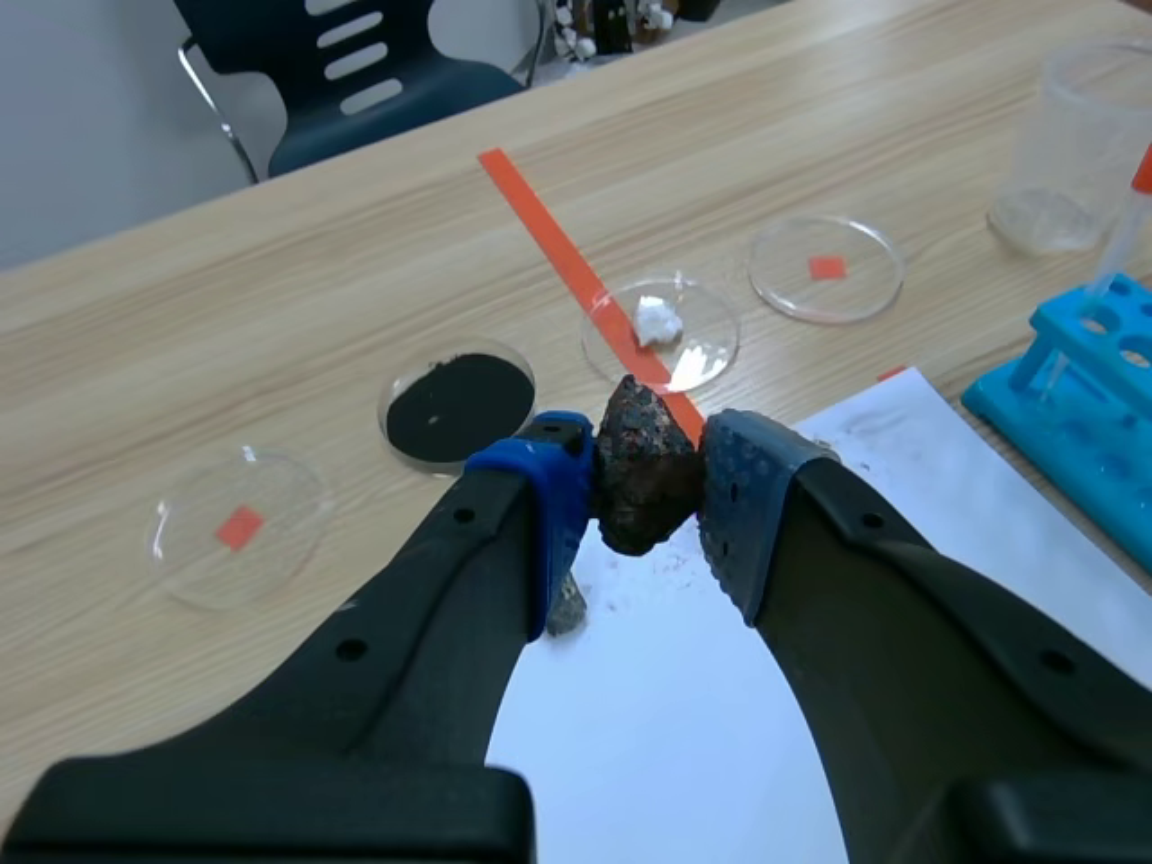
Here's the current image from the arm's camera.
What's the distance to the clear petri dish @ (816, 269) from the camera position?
436 mm
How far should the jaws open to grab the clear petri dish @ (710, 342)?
93 mm
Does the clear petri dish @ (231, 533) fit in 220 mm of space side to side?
Yes
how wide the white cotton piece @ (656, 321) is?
27 mm
